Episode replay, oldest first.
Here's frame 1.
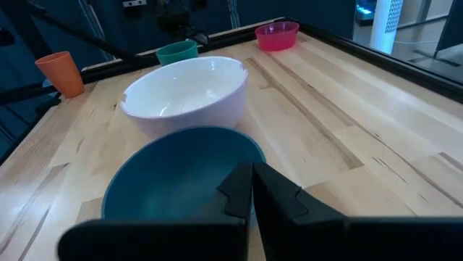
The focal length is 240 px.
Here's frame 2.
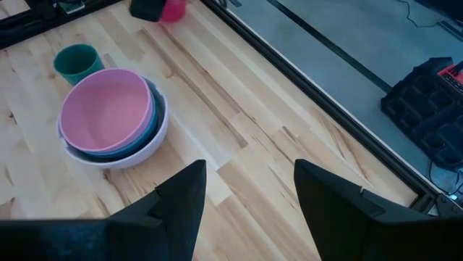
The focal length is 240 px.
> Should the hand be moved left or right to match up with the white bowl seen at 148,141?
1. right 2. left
2
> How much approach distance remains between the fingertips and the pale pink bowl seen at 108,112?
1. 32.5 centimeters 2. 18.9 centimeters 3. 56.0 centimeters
1
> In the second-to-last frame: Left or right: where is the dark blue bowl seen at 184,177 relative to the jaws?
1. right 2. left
2
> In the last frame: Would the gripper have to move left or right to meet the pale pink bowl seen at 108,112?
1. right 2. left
2
